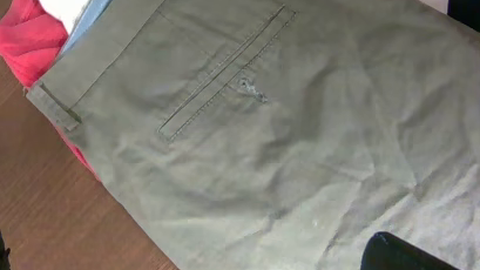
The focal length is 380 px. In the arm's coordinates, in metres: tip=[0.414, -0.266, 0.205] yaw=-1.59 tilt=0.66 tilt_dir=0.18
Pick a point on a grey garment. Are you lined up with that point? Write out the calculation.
Grey garment: pixel (293, 116)
Spot straight below the gripper: (223, 213)
Error right in the picture ≈ 0.051 m
Error up in the picture ≈ 0.066 m
Picture right, in the arm's axes = (cos(yaw), sin(yaw)) = (cos(-1.59), sin(-1.59)) = (-0.019, -1.000)
Picture up, in the arm's axes = (-sin(yaw), cos(yaw)) = (1.000, -0.019)
Move = error right · picture right + error up · picture up = 0.051 · (-0.019, -1.000) + 0.066 · (1.000, -0.019) = (0.065, -0.052) m
Goal = tip + move = (0.414, -0.266) + (0.065, -0.052) = (0.479, -0.318) m
Distance to move = √(0.065² + (-0.052)²) = 0.083 m
Lined up (within 0.02 m)? 0.083 ≥ 0.02, so no
